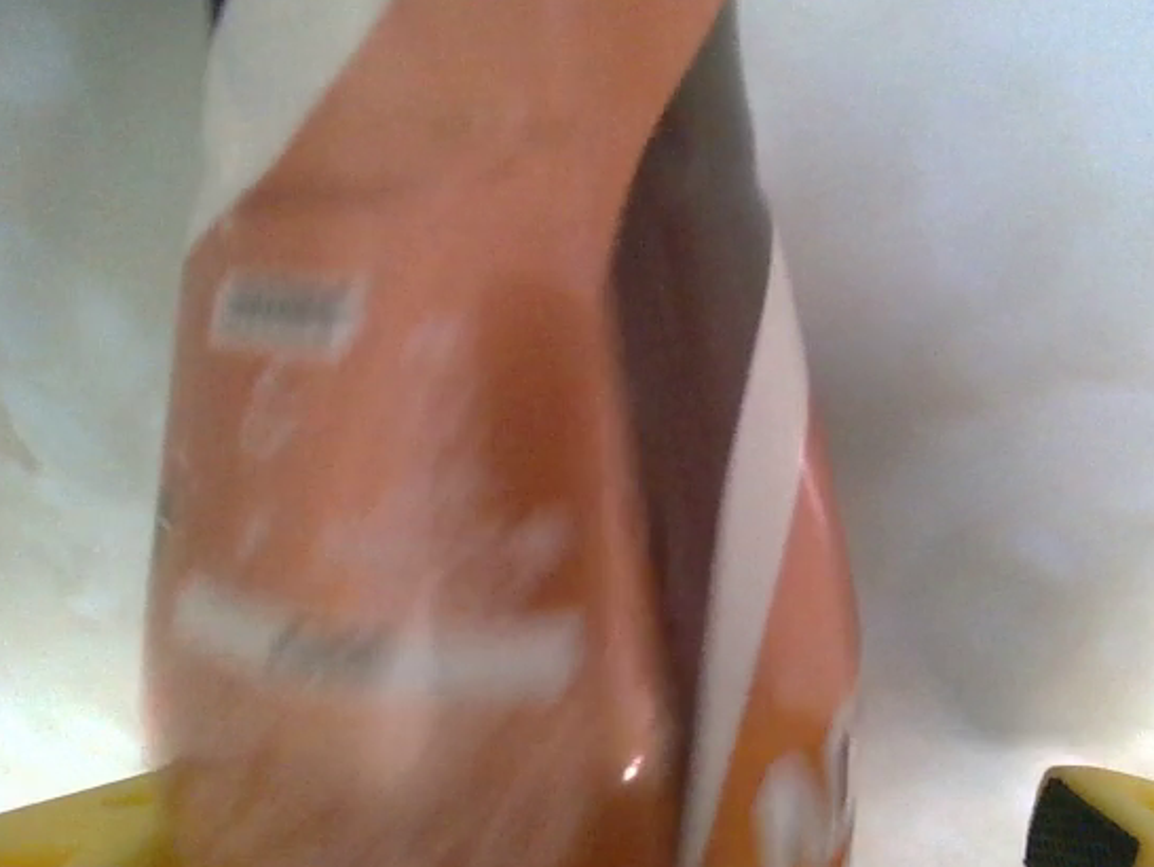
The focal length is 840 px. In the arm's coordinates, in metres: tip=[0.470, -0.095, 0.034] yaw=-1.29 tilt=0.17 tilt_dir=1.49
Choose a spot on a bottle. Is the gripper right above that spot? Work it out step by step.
Bottle: at (406, 248)
Going straight down, the gripper lands at: (676, 714)
Error right in the picture ≈ -0.017 m
Error up in the picture ≈ 0.061 m
Picture right, in the arm's axes = (cos(yaw), sin(yaw)) = (cos(-1.29), sin(-1.29)) = (0.277, -0.961)
Picture up, in the arm's axes = (-sin(yaw), cos(yaw)) = (0.961, 0.277)
Move = error right · picture right + error up · picture up = -0.017 · (0.277, -0.961) + 0.061 · (0.961, 0.277) = (0.054, 0.033) m
Goal = tip + move = (0.470, -0.095) + (0.054, 0.033) = (0.524, -0.062) m
Distance to move = √(0.054² + 0.033²) = 0.063 m
Lined up (within 0.02 m)? 0.063 ≥ 0.02, so no
